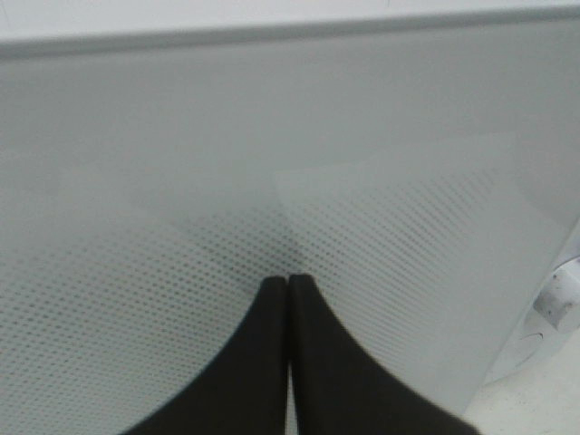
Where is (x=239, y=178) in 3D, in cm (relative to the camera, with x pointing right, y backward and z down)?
(-1.3, -11.8, -0.5)

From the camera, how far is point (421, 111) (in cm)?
12.8

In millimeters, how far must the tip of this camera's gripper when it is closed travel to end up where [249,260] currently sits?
20

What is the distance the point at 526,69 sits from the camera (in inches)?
5.27

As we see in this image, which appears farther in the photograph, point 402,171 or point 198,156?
point 402,171

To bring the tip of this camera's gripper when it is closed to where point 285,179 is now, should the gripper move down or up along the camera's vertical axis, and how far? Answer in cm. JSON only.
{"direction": "up", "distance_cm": 3.7}

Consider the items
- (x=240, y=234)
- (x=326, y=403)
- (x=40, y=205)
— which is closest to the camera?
(x=326, y=403)

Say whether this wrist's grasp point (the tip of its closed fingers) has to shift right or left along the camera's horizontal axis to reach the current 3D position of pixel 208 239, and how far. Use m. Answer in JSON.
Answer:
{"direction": "left", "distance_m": 0.022}

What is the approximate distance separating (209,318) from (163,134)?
5.9 cm

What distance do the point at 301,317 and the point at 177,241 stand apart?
0.044 meters

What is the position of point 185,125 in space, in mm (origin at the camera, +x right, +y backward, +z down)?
(-25, -108, -17)

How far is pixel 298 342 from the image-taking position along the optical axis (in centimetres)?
8.7

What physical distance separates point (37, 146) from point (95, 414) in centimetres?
8.7

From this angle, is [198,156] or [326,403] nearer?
[326,403]

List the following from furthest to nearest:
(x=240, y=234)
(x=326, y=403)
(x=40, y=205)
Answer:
1. (x=240, y=234)
2. (x=40, y=205)
3. (x=326, y=403)

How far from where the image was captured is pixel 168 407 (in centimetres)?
6.6

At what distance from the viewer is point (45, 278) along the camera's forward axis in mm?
112

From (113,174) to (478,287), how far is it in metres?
0.140

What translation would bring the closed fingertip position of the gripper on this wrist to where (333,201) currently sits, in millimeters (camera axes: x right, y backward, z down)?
(13, -11, -31)

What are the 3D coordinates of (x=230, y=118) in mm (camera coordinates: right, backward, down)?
(-14, -111, -20)

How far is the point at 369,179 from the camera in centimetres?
13.2

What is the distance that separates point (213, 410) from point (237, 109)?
7.0 cm

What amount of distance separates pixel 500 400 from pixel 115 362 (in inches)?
10.23

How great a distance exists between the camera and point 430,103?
128 mm

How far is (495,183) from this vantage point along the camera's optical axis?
15.1 cm

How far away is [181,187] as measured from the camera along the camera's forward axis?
114 millimetres

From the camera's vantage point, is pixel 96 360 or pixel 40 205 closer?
pixel 40 205
